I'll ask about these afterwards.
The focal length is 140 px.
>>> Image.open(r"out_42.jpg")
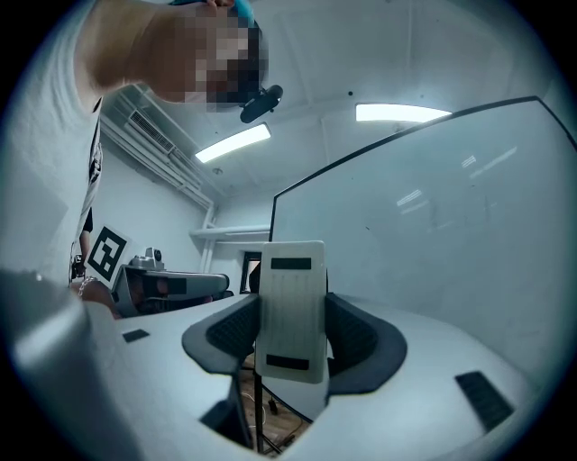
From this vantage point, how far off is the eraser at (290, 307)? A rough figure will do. 9cm
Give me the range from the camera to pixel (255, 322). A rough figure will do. 9cm
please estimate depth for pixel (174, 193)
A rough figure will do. 218cm
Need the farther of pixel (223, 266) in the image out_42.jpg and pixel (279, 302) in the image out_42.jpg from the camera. pixel (223, 266) in the image out_42.jpg
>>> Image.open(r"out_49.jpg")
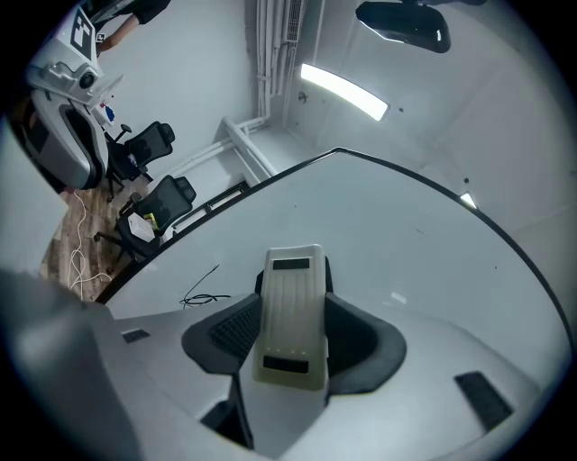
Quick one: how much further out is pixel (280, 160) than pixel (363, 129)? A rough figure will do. 70cm
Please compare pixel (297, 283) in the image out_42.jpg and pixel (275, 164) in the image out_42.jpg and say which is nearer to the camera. pixel (297, 283) in the image out_42.jpg
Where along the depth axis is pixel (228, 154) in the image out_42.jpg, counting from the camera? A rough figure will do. 220cm
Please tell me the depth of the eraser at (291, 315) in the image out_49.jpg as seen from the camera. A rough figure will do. 9cm
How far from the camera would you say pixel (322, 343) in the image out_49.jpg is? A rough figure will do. 7cm
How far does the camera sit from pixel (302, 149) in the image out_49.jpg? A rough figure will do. 237cm
